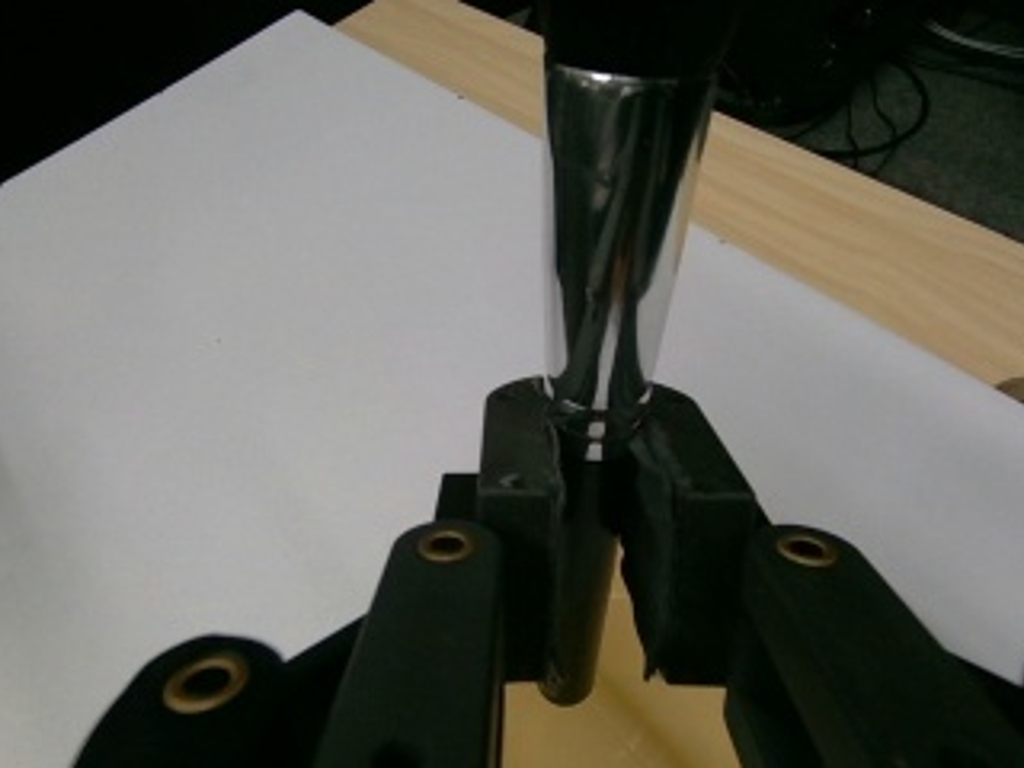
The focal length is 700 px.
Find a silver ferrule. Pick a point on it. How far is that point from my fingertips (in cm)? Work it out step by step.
Where the fingertips would meet: pixel (569, 424), depth: about 11.2 cm
Silver ferrule: pixel (625, 120), depth: about 6.5 cm
Ahead = object depth - fingertip depth = 6.5 - 11.2 = -4.7 cm
Right of the fingertips: about 0.2 cm
Down from the fingertips: about -3.1 cm
Distance = sqrt(ahead^2 + right^2 + down^2) = sqrt((-4.7)^2 + 0.2^2 + (-3.1)^2) = 5.6 cm
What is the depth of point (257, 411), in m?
0.32
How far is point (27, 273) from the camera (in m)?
0.41
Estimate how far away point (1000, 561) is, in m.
0.22
